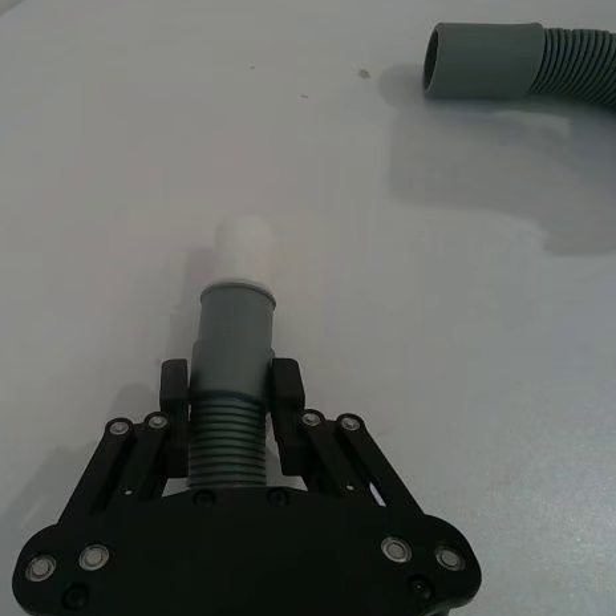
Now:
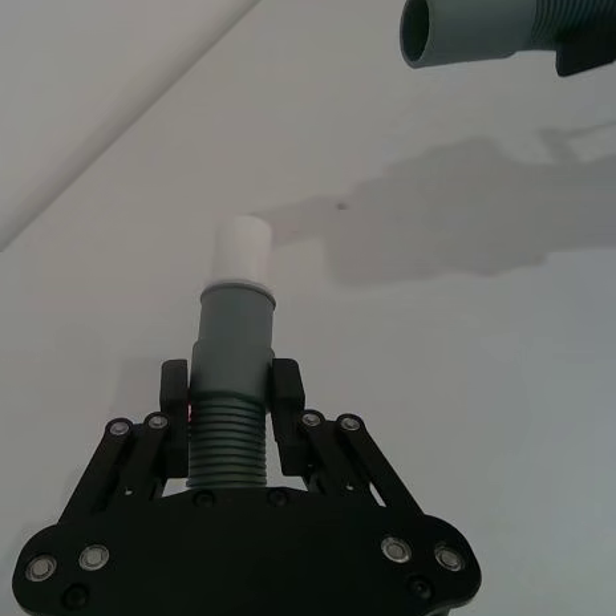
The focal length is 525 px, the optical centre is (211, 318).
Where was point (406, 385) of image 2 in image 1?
[428, 292]
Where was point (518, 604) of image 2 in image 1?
[543, 572]
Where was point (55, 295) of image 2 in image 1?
out of view
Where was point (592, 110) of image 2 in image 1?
out of view
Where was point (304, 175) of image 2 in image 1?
[327, 34]
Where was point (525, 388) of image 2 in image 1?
[574, 314]
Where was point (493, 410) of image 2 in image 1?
[532, 335]
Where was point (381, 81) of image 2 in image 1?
out of view
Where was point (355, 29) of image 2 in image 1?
out of view
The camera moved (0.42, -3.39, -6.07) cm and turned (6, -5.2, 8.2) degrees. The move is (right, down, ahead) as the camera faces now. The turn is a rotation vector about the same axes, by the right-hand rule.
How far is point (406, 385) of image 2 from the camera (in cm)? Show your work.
Match in image 1: (428, 292)
Lens distortion: small
With the camera's turn undone = (428, 292) rotated by (-6, 5.2, -8.2) degrees = (483, 311)
Parallax in x = 483 - 406 = 77 px
Pixels from centre = 483 - 211 = 272 px
Depth = (focal length * move right - pixels from centre * move ahead) / parallax = (525 * 0.42 - 272 * (-6.07)) / 77 = (220.5 - (-1651.04)) / 77 = 1871.54 / 77 = 24.3 cm
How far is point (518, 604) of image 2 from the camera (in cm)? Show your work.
Match in image 1: (543, 572)
Lens distortion: small
With the camera's turn undone = (543, 572) rotated by (-6, 5.2, -8.2) degrees = (678, 603)
Parallax in x = 678 - 518 = 160 px
Pixels from centre = 678 - 211 = 467 px
Depth = (focal length * move right - pixels from centre * move ahead) / parallax = (525 * 0.42 - 467 * (-6.07)) / 160 = (220.5 - (-2834.69)) / 160 = 3055.19 / 160 = 19.1 cm
